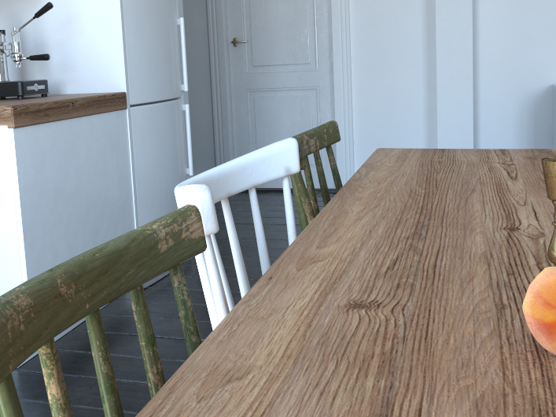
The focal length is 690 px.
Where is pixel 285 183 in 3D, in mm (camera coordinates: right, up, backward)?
(12, 43, -1195)

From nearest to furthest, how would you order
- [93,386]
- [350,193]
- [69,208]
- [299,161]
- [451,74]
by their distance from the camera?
[299,161] < [350,193] < [93,386] < [69,208] < [451,74]

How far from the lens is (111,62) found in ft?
9.36

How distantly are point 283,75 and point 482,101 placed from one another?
139cm

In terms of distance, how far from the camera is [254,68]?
16.6 ft

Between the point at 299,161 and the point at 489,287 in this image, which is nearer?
the point at 489,287

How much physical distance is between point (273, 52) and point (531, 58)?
175 cm

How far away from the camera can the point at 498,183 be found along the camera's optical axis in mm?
1403

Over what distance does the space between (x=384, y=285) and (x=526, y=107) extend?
4149mm

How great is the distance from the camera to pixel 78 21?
2.85 m

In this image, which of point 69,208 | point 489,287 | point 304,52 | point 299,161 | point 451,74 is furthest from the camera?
point 304,52

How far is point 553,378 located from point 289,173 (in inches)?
26.3

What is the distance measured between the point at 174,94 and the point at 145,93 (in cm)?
32

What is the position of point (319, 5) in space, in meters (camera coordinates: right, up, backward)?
(0.30, 1.44, -4.84)

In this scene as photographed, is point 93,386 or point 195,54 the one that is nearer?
point 93,386

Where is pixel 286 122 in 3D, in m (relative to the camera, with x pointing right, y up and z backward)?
(0.06, 0.64, -5.09)

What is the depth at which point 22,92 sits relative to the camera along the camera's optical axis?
2599mm

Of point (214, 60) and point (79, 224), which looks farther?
point (214, 60)

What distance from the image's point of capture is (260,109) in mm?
5118

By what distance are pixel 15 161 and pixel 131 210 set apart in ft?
2.72

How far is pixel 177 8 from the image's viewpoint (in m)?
3.36

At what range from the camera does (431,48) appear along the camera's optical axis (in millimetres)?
4668

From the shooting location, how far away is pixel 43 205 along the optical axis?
2.32 metres
